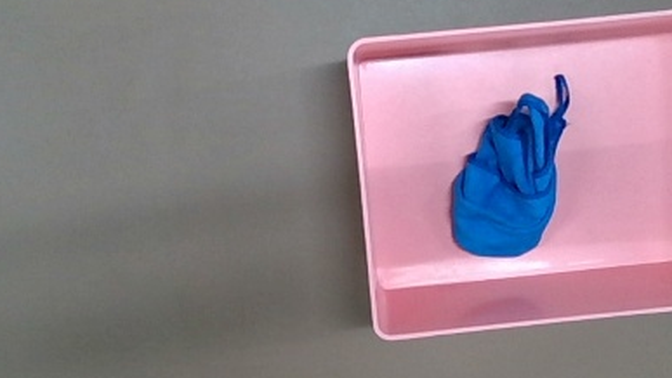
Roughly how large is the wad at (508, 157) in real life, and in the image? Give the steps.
True span ≈ 14.2 cm
Edges: (495, 256), (516, 103)
Span in pixels = √((516 - 495)² + (256 - 103)²) = 154 px
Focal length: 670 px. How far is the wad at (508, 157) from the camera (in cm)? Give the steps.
Depth = focal length × true span / span in pixels = 670 × 14.2 / 154 = 61.8 cm
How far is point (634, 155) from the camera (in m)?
0.622
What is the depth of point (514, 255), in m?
0.627
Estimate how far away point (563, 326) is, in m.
0.652
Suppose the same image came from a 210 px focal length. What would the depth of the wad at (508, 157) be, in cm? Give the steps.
Depth = focal length × true span / span in pixels = 210 × 14.2 / 154 = 19.4 cm
